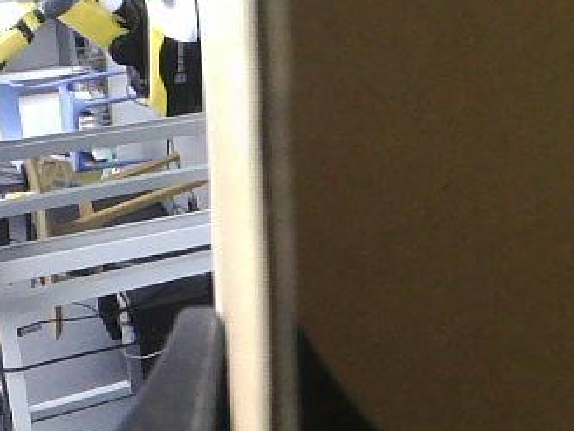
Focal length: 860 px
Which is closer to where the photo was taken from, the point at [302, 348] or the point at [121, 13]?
the point at [302, 348]
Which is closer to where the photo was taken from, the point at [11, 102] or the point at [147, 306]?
the point at [147, 306]
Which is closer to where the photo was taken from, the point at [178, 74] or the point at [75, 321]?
the point at [75, 321]
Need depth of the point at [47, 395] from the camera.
~2.42 m
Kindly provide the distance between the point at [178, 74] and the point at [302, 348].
~3.35 m
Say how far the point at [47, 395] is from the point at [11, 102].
~2.48 m
